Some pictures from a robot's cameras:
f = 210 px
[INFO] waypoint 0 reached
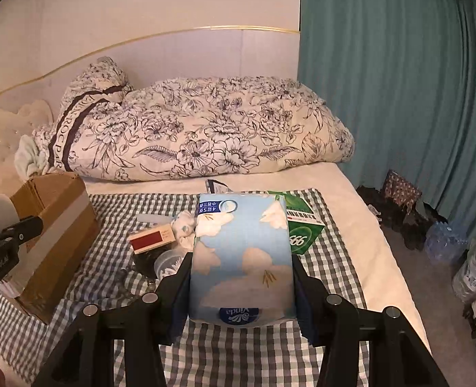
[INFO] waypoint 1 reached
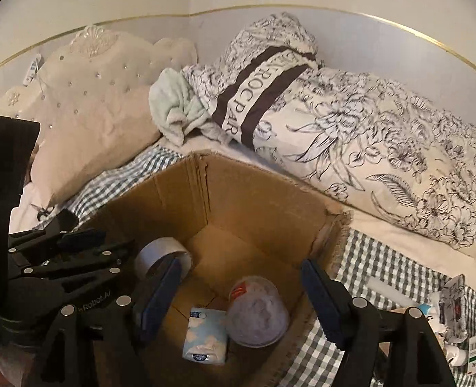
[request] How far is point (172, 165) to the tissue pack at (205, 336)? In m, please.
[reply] 0.224 m
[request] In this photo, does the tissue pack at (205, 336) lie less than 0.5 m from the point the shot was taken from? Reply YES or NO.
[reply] YES
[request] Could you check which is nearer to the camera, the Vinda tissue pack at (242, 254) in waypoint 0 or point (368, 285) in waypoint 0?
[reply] The Vinda tissue pack at (242, 254) in waypoint 0
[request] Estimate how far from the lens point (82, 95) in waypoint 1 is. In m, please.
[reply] 0.864 m
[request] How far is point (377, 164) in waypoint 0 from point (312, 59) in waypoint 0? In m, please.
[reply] 0.980 m
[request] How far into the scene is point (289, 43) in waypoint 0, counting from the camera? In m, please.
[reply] 0.979 m
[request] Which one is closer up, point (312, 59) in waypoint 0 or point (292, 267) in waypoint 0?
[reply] Point (292, 267) in waypoint 0
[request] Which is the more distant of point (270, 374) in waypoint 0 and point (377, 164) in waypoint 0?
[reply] Point (377, 164) in waypoint 0
